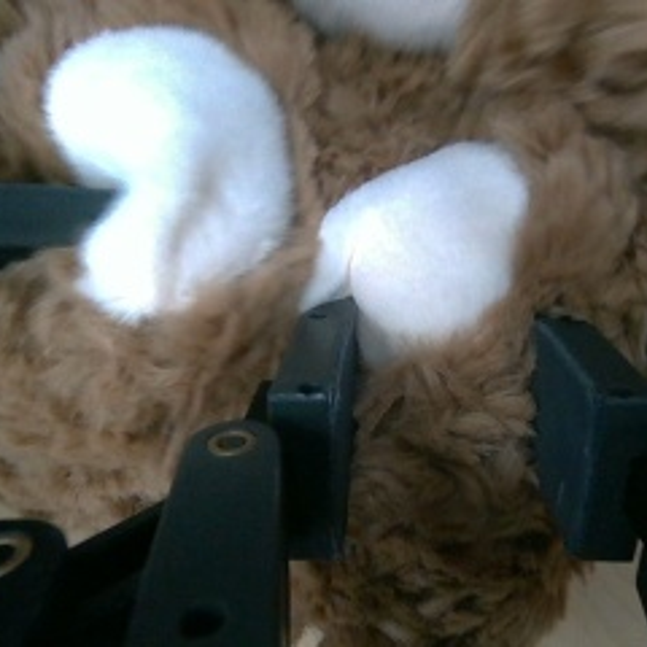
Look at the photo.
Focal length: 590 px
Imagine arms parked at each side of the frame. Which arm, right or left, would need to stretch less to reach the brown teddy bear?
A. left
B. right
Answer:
B
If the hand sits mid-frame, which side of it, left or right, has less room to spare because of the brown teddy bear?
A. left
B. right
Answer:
B
